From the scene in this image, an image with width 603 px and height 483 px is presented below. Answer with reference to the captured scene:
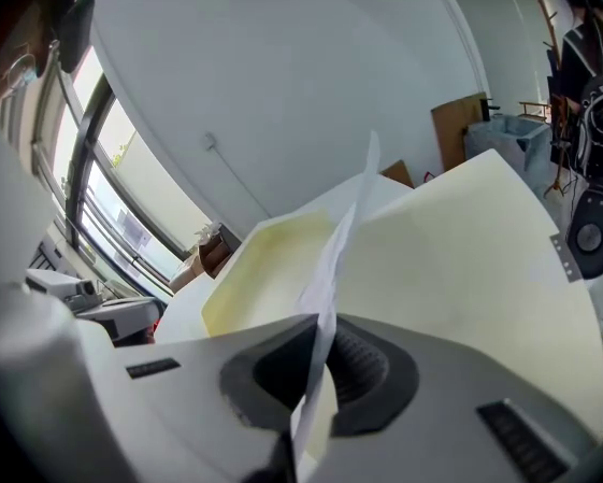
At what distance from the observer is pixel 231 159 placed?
901 mm

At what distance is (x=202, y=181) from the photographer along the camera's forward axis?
0.963 metres

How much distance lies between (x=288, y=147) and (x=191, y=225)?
1.223 m

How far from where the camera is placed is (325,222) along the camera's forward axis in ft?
1.112

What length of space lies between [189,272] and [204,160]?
2.891 feet

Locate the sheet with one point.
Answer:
[339,251]

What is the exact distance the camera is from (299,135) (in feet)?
2.752

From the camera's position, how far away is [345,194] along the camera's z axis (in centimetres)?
43.3

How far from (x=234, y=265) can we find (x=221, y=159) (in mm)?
837

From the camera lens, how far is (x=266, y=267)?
39.1cm

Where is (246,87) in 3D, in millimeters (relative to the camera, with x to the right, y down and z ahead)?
(-326, -828, 669)

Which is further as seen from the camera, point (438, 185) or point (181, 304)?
point (181, 304)

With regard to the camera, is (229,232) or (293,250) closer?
(293,250)

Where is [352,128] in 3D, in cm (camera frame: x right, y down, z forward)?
(28.8, -67.5, 81.6)

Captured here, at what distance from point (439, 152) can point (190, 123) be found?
1.705 m

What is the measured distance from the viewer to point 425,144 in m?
0.847

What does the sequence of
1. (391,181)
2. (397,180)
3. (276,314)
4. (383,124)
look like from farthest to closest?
(397,180) > (383,124) > (391,181) > (276,314)

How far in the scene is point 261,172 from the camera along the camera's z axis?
95.8cm

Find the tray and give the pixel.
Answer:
[468,251]
